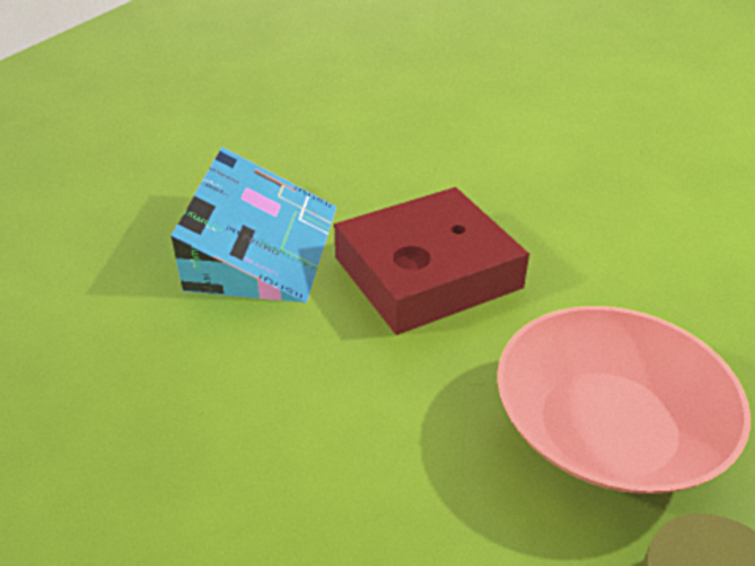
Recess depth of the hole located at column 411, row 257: 0.005 m
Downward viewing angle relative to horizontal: 40°
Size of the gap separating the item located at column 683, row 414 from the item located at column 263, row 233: 0.100 m
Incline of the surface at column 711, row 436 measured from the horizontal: 45°
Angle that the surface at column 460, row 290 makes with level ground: 90°
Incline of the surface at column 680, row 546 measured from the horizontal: 0°
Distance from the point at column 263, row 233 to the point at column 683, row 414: 0.200 m
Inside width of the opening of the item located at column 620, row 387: 0.083 m
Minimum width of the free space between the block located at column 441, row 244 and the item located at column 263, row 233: 0.007 m
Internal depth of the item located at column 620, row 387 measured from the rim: 0.019 m
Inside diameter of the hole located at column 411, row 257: 0.017 m
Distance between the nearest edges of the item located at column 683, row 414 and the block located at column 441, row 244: 0.040 m
